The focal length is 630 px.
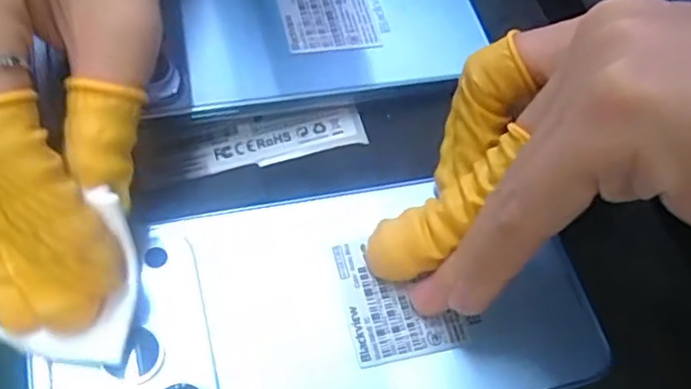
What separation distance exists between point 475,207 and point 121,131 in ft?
0.312

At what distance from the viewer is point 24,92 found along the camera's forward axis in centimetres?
13.3

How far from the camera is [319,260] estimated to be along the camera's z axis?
0.191 m

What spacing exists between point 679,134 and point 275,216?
0.115 meters

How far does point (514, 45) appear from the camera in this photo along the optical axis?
182mm

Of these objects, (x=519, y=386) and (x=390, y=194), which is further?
(x=390, y=194)

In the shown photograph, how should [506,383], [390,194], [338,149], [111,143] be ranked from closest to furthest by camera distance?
[111,143]
[506,383]
[390,194]
[338,149]

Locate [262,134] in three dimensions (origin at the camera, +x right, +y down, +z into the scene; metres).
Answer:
(-0.031, -0.022, 0.234)

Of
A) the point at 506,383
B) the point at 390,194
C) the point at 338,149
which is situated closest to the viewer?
the point at 506,383

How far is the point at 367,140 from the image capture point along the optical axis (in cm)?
23.4

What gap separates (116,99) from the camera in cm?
15.7

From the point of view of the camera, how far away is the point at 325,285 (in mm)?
187

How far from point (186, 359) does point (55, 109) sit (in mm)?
74

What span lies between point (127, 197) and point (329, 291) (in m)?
0.064

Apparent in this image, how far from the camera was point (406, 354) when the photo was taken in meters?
0.179

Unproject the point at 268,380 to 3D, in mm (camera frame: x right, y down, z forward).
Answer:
(-22, 52, 172)

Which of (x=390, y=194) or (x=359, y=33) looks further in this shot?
(x=359, y=33)

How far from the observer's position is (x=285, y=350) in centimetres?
17.7

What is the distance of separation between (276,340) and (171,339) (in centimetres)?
2.9

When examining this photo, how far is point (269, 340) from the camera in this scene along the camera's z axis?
178 mm

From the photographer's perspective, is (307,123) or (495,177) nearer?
(495,177)

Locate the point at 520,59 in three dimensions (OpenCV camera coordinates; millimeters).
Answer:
(48, -37, 179)

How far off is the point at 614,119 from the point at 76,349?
5.40 inches
